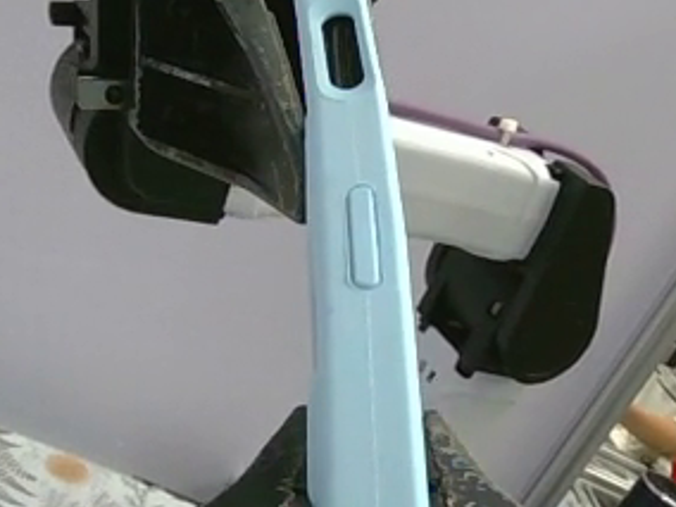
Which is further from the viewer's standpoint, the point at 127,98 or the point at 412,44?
the point at 412,44

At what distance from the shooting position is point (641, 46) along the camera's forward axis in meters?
0.80

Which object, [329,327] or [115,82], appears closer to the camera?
[329,327]

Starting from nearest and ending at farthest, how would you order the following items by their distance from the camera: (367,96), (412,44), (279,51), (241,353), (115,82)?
(367,96) < (279,51) < (115,82) < (412,44) < (241,353)

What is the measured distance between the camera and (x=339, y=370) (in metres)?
0.11

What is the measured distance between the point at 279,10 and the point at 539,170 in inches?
9.69

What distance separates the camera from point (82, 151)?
1.177ft

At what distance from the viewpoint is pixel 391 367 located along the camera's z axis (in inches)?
4.18

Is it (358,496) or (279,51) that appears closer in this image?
(358,496)

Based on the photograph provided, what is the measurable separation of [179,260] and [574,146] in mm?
375

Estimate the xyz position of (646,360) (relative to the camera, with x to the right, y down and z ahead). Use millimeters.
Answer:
(304, 105, 895)

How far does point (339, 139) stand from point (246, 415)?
82.5 cm

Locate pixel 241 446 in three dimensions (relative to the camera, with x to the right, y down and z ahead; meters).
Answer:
(-0.097, 0.197, 0.941)

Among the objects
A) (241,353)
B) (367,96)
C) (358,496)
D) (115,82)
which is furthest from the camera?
(241,353)

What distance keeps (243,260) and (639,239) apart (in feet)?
1.22

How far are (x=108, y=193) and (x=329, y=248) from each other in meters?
0.27

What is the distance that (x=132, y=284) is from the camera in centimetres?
87.6

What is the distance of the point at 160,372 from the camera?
2.975ft

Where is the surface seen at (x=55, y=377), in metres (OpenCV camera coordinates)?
(-0.270, 0.120, 0.899)

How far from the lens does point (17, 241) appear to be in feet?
2.80

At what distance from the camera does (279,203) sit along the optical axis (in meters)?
0.23

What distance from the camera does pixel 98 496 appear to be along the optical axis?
2.685 feet

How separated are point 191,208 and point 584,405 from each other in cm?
65.2
